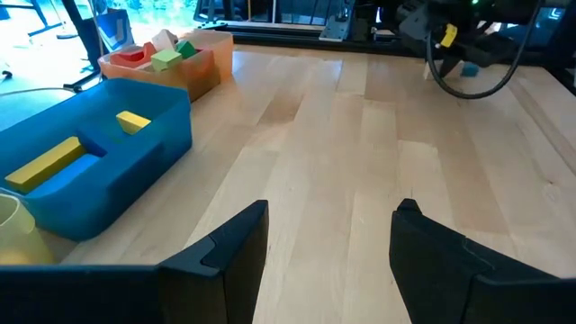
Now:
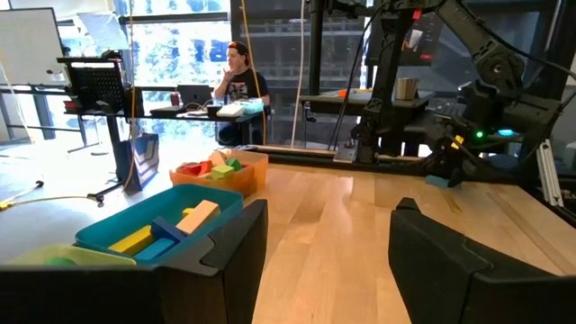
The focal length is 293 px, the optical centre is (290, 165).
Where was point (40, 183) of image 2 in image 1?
[8, 73]
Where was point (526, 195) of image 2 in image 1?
[550, 79]
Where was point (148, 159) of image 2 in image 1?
[121, 42]
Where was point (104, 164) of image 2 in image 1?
[74, 49]
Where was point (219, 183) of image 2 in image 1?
[163, 75]
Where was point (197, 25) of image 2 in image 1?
out of view
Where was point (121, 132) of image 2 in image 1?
[81, 9]
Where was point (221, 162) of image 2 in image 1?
[168, 46]
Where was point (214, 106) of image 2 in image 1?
out of view
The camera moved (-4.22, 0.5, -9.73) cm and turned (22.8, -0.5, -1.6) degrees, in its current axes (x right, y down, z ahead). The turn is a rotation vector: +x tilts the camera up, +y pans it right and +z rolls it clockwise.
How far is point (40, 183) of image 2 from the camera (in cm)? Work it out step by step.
Match in image 1: (8, 73)
Lens distortion: small
Without the rotation = (8, 73) rotated by (-22.8, 0.5, 1.6) degrees = (27, 185)
Parallax in x = 27 - 40 = -13 px
Pixels from centre = 27 - 290 = -263 px
Depth = (focal length × move right - pixels from centre × move ahead) / parallax = (293 × (-4.22) - (-263) × (-9.73)) / (-13) = (-1236.46 - 2558.99) / (-13) = -3795.45 / (-13) = 292.0 cm
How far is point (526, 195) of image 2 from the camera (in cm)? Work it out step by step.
Match in image 1: (550, 79)
Lens distortion: small
Without the rotation = (550, 79) rotated by (-22.8, 0.5, 1.6) degrees = (547, 205)
Parallax in x = 547 - 526 = 21 px
Pixels from centre = 547 - 290 = 257 px
Depth = (focal length × move right - pixels from centre × move ahead) / parallax = (293 × (-4.22) - 257 × (-9.73)) / 21 = (-1236.46 - (-2500.61)) / 21 = 1264.15 / 21 = 60.2 cm
